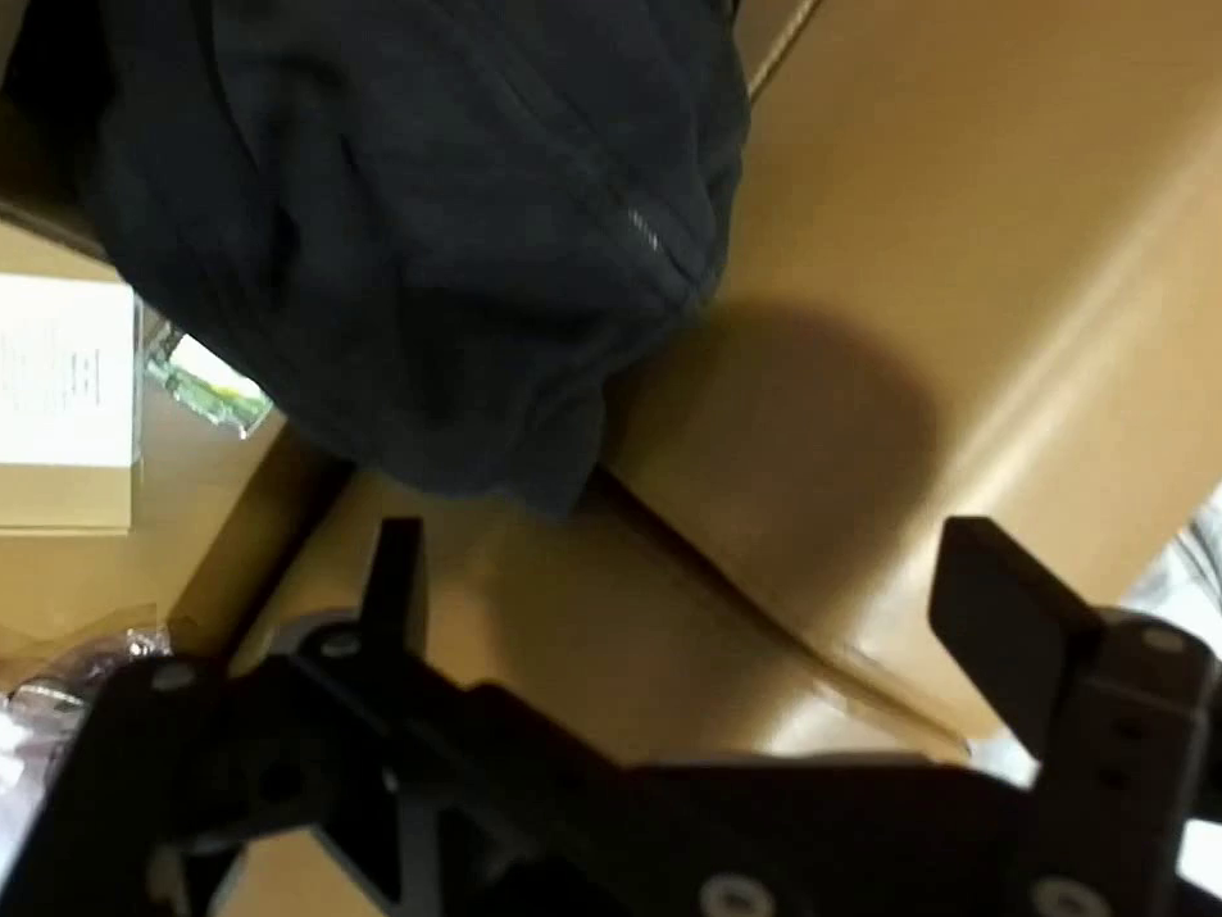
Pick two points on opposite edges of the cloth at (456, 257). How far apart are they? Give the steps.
Physical size ~ 27.7 cm
Endpoints: (108, 257), (725, 257)
Apparent size = 725 - 108 = 617 px
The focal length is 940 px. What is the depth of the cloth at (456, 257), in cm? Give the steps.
Depth = focal length * physical size / apparent size = 940 * 27.7 / 617 = 42.2 cm
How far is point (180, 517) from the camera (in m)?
0.732
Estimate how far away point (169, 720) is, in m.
0.100
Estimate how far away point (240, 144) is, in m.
0.397
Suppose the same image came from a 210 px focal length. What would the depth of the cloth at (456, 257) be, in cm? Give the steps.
Depth = focal length * physical size / apparent size = 210 * 27.7 / 617 = 9.4 cm
